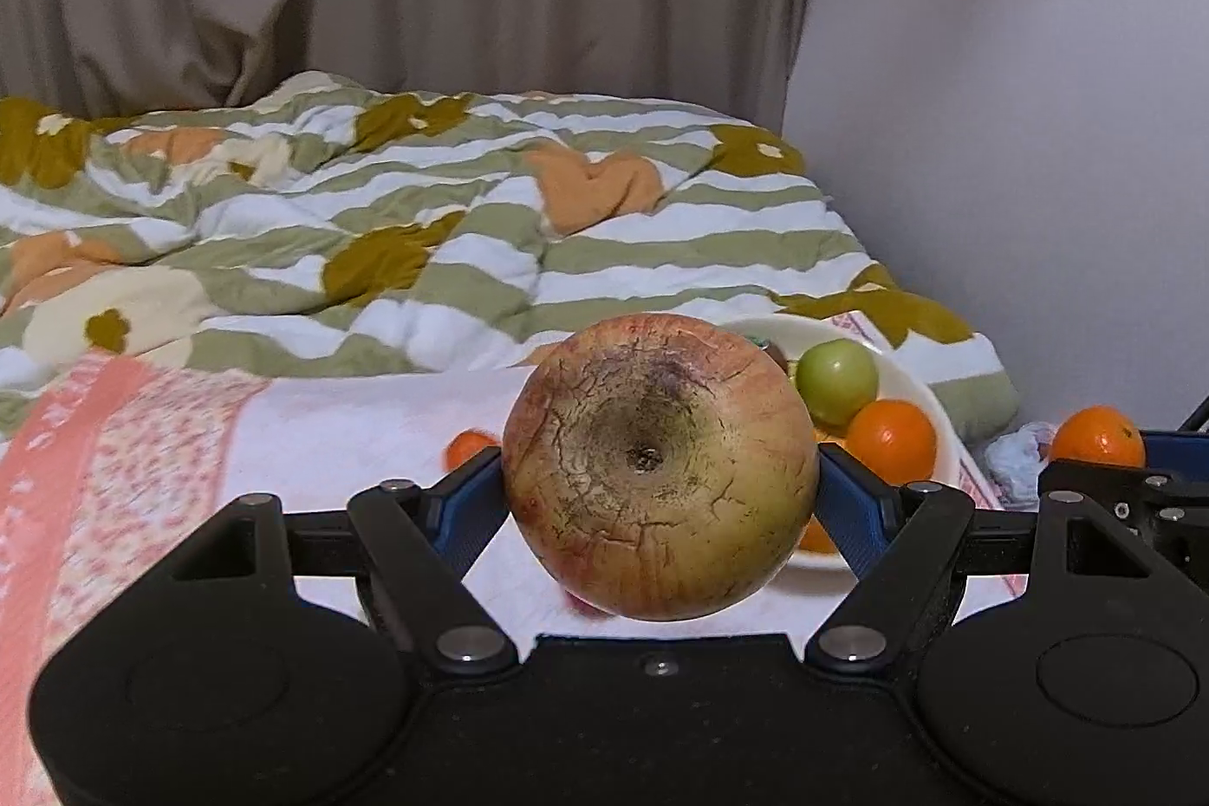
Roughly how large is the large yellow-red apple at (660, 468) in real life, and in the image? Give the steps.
True span ≈ 6.4 cm
Endpoints: (503, 468), (818, 468)
Apparent span = 818 - 503 = 315 px
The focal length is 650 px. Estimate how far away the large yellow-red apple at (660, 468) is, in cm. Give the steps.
Distance = focal length · true span / apparent span = 650 · 6.4 / 315 = 13.2 cm
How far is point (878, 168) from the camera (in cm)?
114.3
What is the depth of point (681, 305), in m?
0.742
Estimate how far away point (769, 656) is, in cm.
6.0
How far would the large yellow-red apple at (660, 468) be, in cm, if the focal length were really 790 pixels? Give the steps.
Distance = focal length · true span / apparent span = 790 · 6.4 / 315 = 16.1 cm
